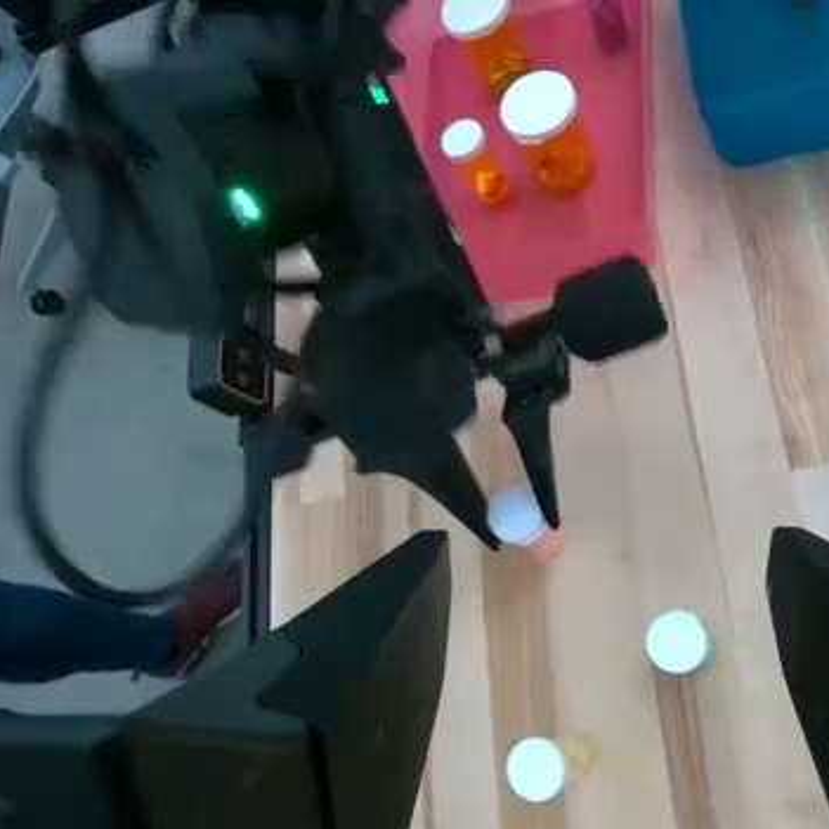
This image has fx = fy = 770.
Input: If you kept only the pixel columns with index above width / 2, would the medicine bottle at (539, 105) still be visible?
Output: yes
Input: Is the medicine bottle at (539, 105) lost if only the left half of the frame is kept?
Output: yes
